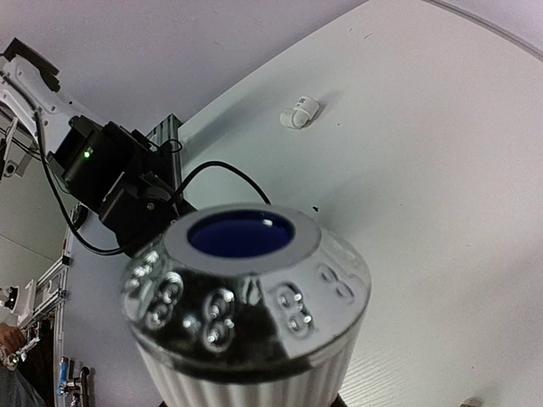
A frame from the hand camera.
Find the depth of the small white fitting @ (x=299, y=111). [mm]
479
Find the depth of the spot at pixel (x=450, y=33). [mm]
419
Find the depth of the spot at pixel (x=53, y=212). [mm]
1326
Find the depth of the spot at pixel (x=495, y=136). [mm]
303
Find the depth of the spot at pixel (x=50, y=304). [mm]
703
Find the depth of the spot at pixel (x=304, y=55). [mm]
615
